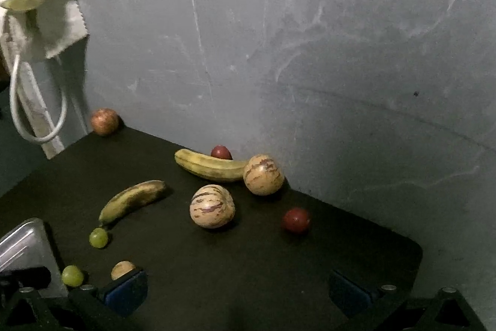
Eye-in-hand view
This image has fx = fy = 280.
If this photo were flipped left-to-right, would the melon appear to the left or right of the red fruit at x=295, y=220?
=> right
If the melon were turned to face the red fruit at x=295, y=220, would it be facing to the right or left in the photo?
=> right
